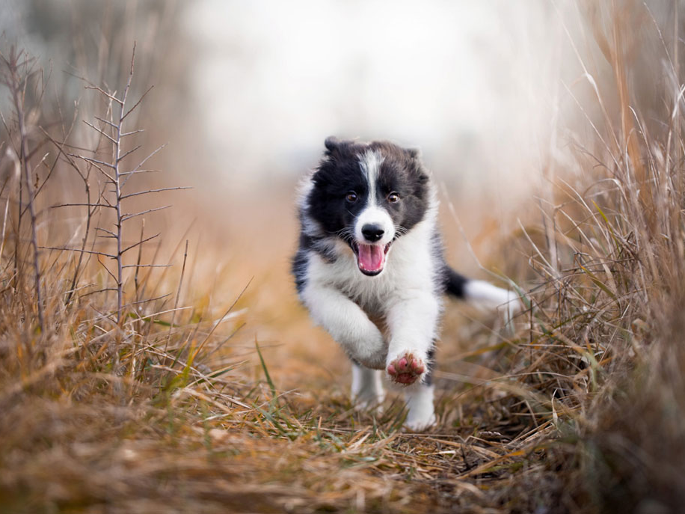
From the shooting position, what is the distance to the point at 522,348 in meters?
3.03

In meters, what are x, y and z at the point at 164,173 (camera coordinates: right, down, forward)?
(-2.41, -1.13, 7.49)

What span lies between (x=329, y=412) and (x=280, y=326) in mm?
2639

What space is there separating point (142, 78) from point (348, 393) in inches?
110

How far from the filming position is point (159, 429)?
1796 millimetres

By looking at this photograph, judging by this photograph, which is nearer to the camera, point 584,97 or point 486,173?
point 584,97

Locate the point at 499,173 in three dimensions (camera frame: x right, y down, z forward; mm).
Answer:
(1257, -665, 4407)

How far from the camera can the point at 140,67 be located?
4168 mm

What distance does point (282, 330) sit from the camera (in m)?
5.64

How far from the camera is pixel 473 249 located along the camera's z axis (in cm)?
536

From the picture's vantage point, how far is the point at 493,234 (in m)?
5.10

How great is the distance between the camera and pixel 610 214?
9.99ft

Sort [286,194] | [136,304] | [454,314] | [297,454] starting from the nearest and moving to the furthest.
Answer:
[297,454] < [136,304] < [454,314] < [286,194]

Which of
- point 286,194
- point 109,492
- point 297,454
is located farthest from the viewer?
point 286,194

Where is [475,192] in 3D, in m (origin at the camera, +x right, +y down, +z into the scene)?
(1.41, -0.68, 5.79)

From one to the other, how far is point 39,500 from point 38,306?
2.83ft

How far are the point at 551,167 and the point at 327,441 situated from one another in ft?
7.08

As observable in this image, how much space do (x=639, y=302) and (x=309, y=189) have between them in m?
2.03

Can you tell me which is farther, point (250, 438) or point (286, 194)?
point (286, 194)

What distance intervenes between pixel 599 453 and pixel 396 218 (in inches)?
70.6

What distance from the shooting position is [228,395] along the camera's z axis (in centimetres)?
250

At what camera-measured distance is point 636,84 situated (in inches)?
145

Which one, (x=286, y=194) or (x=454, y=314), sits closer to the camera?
(x=454, y=314)
